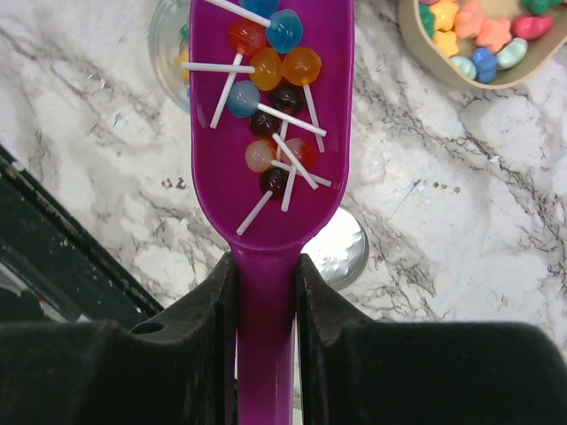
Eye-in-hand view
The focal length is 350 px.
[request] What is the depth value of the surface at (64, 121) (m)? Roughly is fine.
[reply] 0.27 m
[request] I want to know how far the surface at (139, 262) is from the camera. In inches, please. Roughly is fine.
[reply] 12 in
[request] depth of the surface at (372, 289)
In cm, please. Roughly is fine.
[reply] 32 cm
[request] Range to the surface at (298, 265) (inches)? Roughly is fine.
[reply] 5 in
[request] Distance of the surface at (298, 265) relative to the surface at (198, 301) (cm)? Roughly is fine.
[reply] 4 cm
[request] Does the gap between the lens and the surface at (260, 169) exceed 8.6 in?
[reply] no
